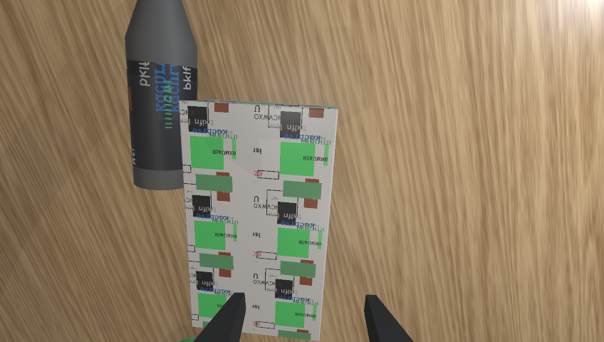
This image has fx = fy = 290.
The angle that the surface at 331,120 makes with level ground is 0 degrees.
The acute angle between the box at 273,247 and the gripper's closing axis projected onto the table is 87 degrees.
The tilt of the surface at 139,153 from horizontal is 19 degrees.
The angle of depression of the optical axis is 75 degrees.
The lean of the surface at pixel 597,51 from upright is 90 degrees.
